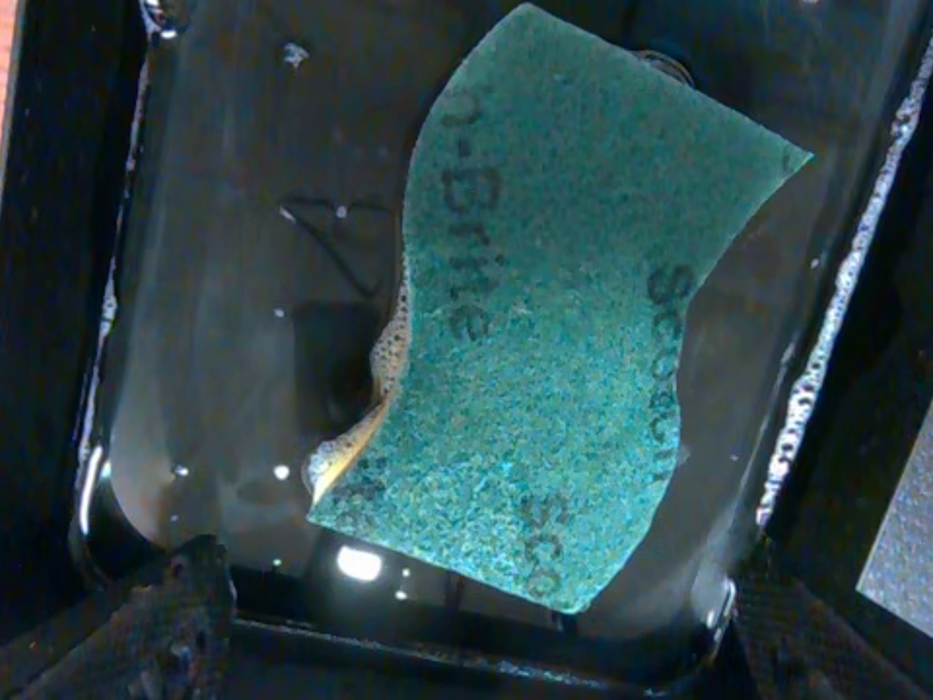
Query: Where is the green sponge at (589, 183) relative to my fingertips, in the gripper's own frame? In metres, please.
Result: Move the gripper 0.021 m right, 0.048 m up and 0.053 m forward.
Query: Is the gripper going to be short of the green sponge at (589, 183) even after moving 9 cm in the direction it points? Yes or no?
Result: No
